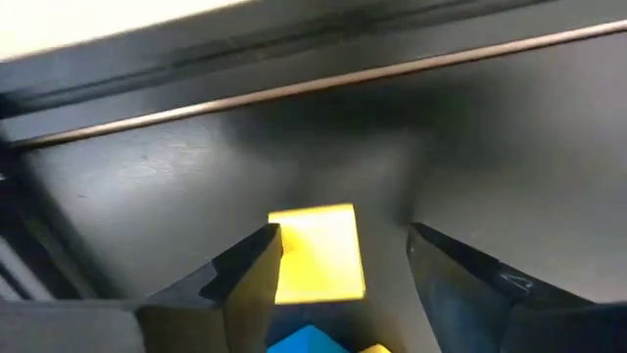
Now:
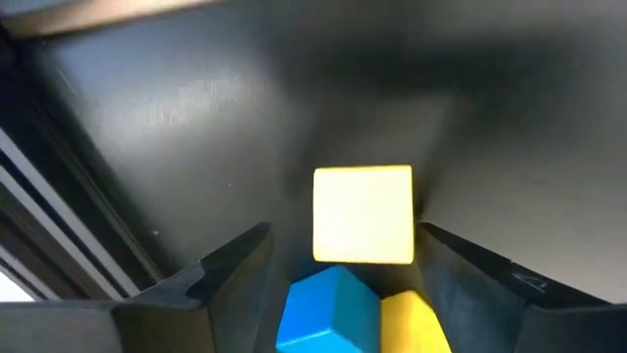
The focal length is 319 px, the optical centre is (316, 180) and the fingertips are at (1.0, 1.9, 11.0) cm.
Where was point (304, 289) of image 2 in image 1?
[279, 352]
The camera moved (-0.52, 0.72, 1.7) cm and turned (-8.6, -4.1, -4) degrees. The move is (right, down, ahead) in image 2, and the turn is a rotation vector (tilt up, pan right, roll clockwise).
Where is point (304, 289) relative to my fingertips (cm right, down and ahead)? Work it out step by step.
Same point in image 1: (279, 352)
Lens distortion: small
Without the rotation = (279, 352) rotated by (8.6, 4.1, 4) degrees = (294, 292)
Parallax in x = 294 - 304 = -10 px
Pixels from centre = 294 - 316 = -22 px
Depth = (focal length × move right - pixels from centre × move ahead) / parallax = (319 × (-0.52) - (-22) × 1.7) / (-10) = (-165.88 - (-37.4)) / (-10) = -128.48 / (-10) = 12.8 cm
Right of the camera = (x - centre x) × depth / focal length = (304 - 316) × 12.8 / 319 = -0.5 cm
Down from the camera = (y - centre y) × depth / focal length = (289 - 180) × 12.8 / 319 = 4.4 cm
From the fingertips = (right, down, depth) - fingertips = (-0.5, 4.4, 12.8) - (1.0, 1.9, 11.0) = (-1.5, 2.5, 1.8) cm
Between the fingers? no
